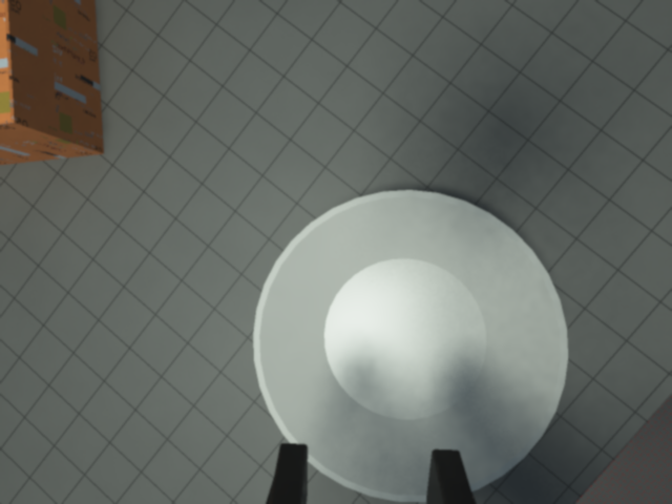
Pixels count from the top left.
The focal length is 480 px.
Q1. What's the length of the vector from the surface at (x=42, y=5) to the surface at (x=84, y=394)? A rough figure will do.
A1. 20 centimetres.

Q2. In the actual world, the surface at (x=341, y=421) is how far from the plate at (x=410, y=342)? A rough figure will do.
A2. 5 centimetres.

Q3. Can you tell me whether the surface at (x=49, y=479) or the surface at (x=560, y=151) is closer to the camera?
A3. The surface at (x=560, y=151).

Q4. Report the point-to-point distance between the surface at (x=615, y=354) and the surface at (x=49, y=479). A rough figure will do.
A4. 30 centimetres.

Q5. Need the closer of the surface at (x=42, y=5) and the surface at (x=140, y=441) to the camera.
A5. The surface at (x=42, y=5).

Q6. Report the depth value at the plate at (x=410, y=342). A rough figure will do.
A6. 24 centimetres.

